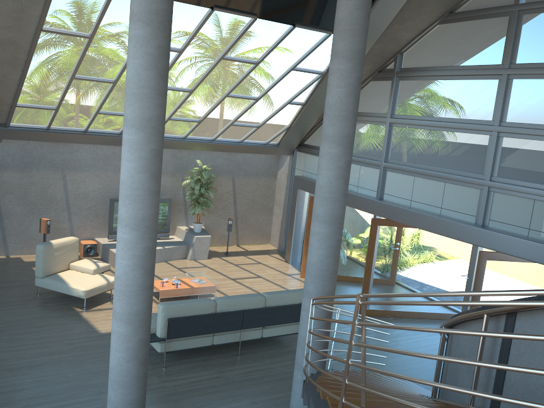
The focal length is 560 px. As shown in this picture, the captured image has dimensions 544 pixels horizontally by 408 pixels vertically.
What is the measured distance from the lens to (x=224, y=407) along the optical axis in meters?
7.07

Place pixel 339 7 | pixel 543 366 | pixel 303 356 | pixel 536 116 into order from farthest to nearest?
pixel 536 116, pixel 303 356, pixel 339 7, pixel 543 366

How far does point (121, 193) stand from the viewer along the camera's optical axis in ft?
17.0

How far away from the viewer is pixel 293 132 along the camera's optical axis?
13691mm

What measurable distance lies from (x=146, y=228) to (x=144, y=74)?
55.1 inches

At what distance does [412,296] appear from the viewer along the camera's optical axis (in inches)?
98.9

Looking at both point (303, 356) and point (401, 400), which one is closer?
point (401, 400)

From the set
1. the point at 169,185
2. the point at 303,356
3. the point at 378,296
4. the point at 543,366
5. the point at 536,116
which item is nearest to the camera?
the point at 378,296

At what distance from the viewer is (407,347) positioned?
975cm

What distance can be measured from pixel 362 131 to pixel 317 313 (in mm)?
6327

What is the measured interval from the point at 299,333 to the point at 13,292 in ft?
20.6

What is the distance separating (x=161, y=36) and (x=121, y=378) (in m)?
3.25

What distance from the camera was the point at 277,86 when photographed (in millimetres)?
11384

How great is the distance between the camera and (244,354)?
873 centimetres

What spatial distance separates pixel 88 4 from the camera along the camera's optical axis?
7930mm

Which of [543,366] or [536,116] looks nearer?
[543,366]

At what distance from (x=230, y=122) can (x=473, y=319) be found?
29.8ft

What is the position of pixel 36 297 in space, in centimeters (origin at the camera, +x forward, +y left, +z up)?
(1019, 434, -172)

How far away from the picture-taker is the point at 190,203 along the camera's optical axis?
14.8 m

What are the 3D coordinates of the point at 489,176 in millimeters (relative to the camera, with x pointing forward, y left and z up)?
(9145, -3509, 437)

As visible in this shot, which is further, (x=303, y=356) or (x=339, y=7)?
(x=303, y=356)

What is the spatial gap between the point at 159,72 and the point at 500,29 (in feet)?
20.9

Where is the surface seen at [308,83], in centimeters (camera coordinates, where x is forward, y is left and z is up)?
(1151, -74, 247)
